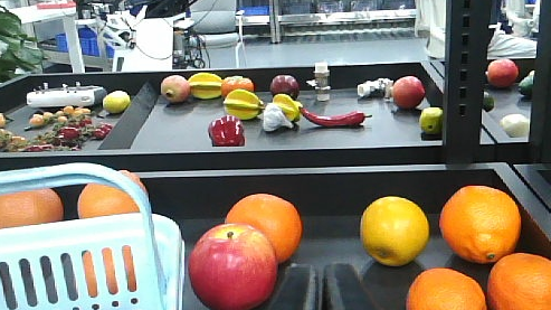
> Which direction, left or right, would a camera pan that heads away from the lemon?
left
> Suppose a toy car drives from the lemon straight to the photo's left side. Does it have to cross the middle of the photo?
yes
